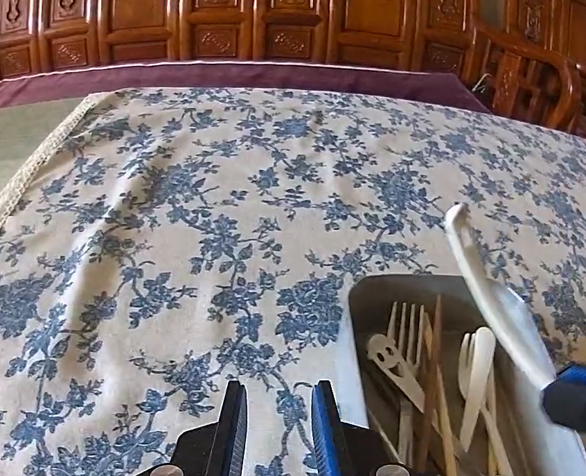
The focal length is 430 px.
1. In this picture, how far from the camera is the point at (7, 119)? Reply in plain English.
The distance between the lens and the point at (7, 119) is 568 mm.
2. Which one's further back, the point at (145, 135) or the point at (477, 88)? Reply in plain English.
Comparing how far the point at (145, 135) and the point at (477, 88) are from the camera, the farther is the point at (477, 88).
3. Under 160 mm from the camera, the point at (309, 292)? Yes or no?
No
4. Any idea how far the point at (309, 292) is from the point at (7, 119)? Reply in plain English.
Between the point at (309, 292) and the point at (7, 119), the distance is 593 mm.
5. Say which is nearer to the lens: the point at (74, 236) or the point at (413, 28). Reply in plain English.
Comparing the point at (74, 236) with the point at (413, 28), the nearer to the camera is the point at (74, 236).
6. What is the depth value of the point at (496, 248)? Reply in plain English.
The distance between the lens and the point at (496, 248) is 380 mm.
